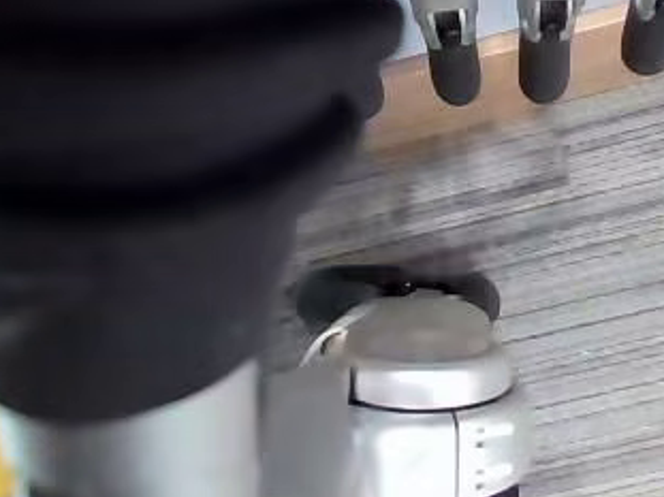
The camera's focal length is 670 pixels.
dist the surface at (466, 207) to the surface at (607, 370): 0.197 m
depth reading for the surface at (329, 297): 0.611 m
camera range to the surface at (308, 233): 0.674 m
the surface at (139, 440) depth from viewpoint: 0.093 m
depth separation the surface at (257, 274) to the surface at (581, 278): 0.523 m
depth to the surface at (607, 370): 0.602 m
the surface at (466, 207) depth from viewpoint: 0.636 m
